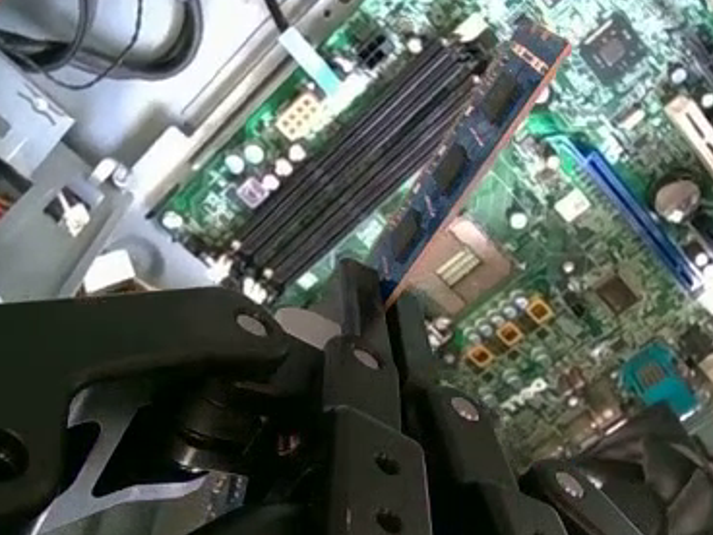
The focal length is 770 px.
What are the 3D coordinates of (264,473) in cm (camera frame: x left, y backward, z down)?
(1.3, -10.7, 3.0)

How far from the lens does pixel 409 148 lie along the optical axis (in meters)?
0.340

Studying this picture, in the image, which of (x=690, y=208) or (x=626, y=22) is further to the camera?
(x=690, y=208)

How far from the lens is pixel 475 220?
360mm

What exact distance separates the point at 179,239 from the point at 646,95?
217 millimetres

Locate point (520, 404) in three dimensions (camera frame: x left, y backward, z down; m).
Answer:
(-0.088, -0.408, 0.073)

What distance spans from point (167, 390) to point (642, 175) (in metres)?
0.303

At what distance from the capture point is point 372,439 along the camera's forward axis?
9.5cm

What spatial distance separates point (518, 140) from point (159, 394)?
0.274m

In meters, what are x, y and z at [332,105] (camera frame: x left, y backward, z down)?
(0.010, -0.330, -0.068)

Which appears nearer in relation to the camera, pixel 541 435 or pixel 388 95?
pixel 388 95

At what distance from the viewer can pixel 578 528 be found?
103 millimetres

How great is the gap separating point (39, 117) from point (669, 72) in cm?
25.6

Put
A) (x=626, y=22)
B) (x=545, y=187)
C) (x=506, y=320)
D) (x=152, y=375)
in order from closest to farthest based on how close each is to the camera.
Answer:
1. (x=152, y=375)
2. (x=626, y=22)
3. (x=545, y=187)
4. (x=506, y=320)

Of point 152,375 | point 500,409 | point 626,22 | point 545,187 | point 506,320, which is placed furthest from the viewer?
point 500,409

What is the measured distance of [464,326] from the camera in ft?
1.263

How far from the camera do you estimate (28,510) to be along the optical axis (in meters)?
0.065

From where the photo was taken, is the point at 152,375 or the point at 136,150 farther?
the point at 136,150

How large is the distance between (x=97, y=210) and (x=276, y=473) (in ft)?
0.810

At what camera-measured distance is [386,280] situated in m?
0.154

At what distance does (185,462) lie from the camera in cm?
10.7

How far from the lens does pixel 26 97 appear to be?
0.289 m

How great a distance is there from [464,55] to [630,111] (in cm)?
7.9
